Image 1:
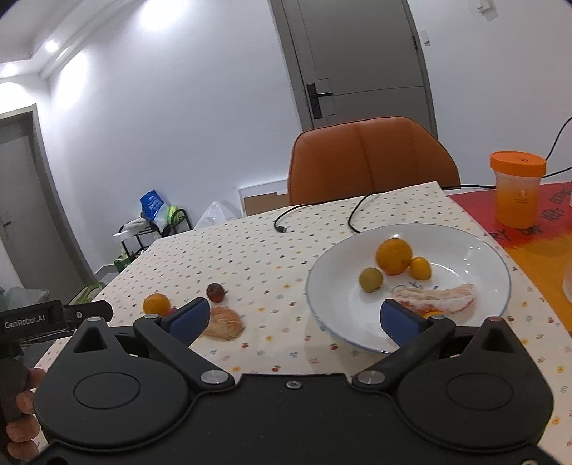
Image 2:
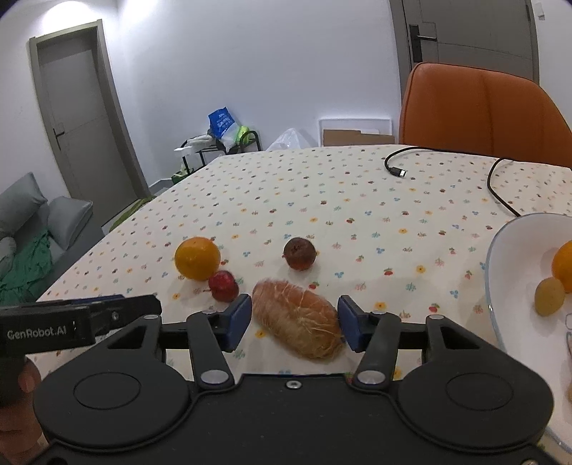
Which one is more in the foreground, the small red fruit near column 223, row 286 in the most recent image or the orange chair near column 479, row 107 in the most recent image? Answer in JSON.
{"result": "small red fruit"}
